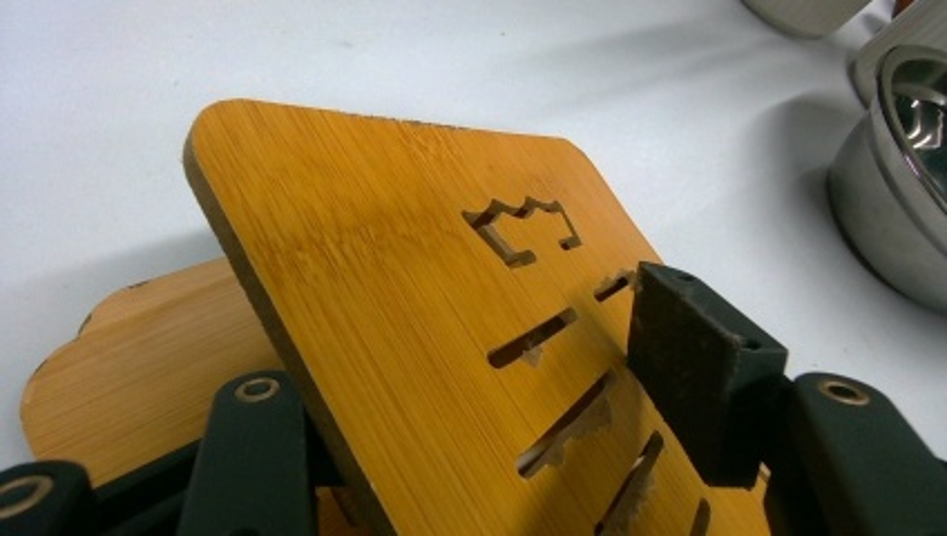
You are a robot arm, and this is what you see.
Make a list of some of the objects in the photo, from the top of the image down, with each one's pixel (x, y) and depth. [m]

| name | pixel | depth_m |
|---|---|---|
| stainless steel pot | [887, 184] | 0.182 |
| wooden cutting board | [432, 295] | 0.087 |
| wooden cutting board | [137, 385] | 0.101 |

